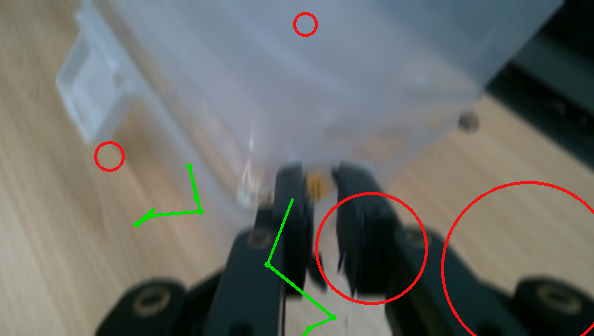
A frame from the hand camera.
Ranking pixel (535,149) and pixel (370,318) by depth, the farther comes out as pixel (535,149).
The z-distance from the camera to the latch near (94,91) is 20.1 cm.
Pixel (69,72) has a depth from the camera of 21.0 cm.
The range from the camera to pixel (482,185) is 31.9 cm.
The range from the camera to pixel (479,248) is 27.3 cm.
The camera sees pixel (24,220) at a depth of 20.5 cm.
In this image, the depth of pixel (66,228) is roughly 20.7 cm.
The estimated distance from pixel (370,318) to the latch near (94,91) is 24.6 cm.
